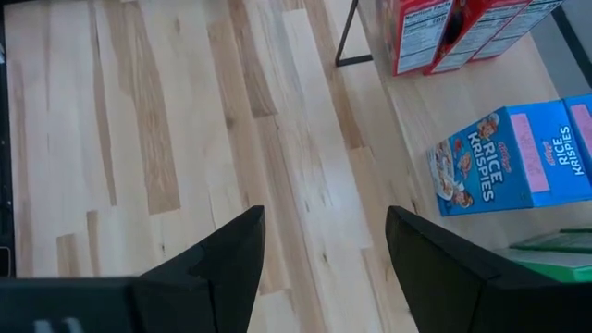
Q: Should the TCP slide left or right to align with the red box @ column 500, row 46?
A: Should be right.
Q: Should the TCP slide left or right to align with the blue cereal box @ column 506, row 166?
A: Should be right.
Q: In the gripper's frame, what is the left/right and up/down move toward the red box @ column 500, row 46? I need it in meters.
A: It's 0.209 m to the right and 0.066 m up in the gripper's frame.
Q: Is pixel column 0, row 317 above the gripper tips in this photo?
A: No.
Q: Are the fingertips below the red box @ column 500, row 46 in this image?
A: Yes.
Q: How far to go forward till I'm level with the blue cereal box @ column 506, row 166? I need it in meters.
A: 0.102 m more.
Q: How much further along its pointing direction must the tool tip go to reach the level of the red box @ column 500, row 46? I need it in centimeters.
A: Still 25.3 cm.
